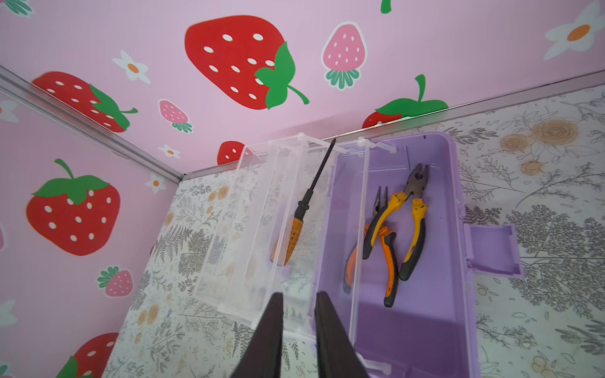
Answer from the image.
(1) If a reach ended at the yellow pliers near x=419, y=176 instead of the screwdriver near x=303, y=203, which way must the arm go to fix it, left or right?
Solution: Left.
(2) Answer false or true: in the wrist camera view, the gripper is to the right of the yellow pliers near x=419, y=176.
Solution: False.
